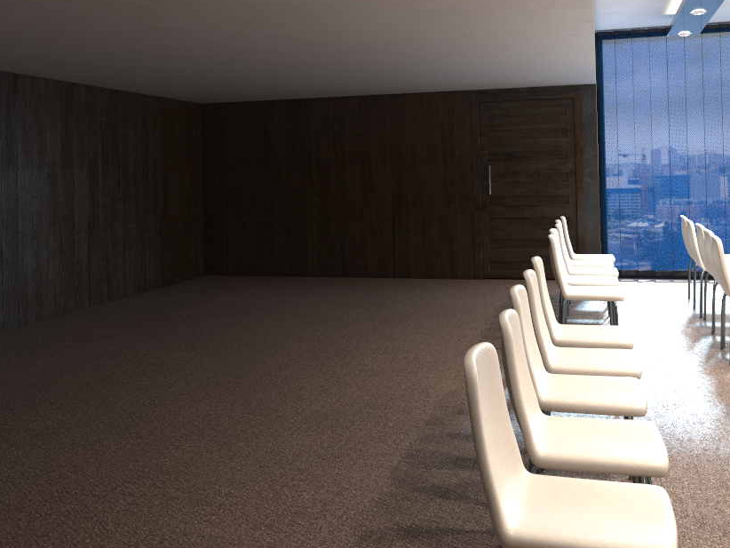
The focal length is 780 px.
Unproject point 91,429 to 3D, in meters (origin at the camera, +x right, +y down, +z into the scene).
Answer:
(-1.55, 0.86, 4.60)

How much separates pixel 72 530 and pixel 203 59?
4505 millimetres

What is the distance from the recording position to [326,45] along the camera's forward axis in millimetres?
6165

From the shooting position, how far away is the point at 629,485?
7.88ft

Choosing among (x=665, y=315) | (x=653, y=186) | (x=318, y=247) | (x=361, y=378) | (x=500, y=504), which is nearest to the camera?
(x=500, y=504)

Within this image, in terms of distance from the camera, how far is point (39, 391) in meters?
5.42

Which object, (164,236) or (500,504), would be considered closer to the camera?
(500,504)

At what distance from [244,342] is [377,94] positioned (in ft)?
15.4

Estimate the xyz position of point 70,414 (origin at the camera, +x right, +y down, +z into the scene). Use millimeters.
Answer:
(-1771, 828, 4890)

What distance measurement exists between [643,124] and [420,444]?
267 inches

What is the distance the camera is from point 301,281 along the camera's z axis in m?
10.4

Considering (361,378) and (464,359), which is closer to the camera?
(464,359)

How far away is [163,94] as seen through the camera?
9.66m

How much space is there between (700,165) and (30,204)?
7.66 metres

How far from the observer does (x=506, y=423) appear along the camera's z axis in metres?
2.47

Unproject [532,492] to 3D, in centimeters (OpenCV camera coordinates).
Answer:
(49, 63, 241)

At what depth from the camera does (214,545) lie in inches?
125

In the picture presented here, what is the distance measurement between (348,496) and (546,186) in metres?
6.96

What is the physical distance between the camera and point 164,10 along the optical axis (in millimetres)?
4707

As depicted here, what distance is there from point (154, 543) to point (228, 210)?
26.8ft

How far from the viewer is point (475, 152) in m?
9.96

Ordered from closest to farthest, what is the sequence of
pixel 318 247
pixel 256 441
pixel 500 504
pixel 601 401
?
pixel 500 504, pixel 601 401, pixel 256 441, pixel 318 247
